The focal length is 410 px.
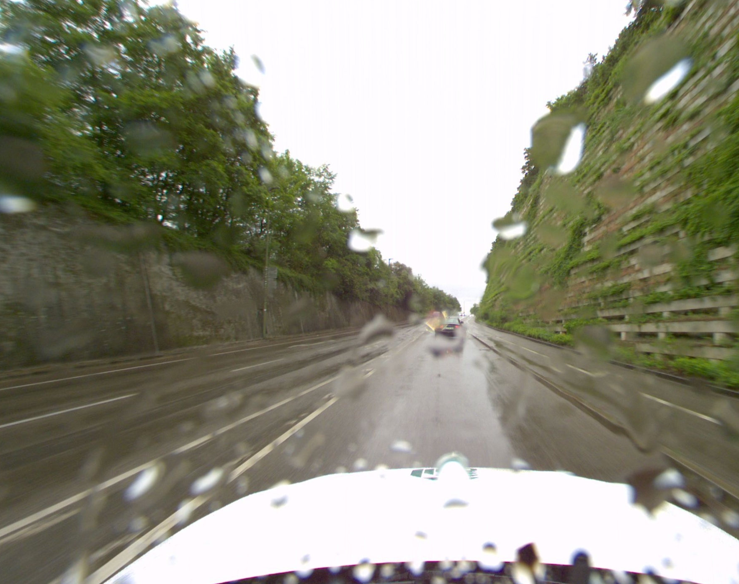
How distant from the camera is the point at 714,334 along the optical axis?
325 inches

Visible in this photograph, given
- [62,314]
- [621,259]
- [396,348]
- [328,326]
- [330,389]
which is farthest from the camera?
[328,326]

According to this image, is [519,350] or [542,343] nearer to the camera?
[519,350]

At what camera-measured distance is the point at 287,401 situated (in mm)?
7491

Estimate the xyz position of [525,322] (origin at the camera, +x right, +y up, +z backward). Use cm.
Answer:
(1130, -215, -2760)

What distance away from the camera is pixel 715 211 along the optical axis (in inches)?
348

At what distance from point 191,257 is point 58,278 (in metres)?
5.92

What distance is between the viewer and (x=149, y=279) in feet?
52.9

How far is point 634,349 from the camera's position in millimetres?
11495

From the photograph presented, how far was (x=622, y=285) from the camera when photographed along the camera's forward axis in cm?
1328

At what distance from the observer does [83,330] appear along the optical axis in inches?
521

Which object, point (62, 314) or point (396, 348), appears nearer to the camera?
point (62, 314)

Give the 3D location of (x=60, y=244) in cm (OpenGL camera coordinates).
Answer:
(-860, 129, -1341)

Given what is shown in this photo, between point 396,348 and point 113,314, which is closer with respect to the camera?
point 113,314

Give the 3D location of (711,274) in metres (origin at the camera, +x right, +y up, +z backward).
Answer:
(8.30, 0.45, -8.64)

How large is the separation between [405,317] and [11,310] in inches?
2108

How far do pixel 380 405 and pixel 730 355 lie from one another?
662 cm

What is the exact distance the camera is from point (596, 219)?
1828 cm

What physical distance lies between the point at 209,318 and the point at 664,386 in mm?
17026

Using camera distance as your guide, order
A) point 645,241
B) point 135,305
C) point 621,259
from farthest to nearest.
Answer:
1. point 135,305
2. point 621,259
3. point 645,241

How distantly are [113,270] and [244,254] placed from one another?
10.8 metres

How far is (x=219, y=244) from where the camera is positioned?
21.5m

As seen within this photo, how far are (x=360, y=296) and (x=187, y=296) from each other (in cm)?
2442
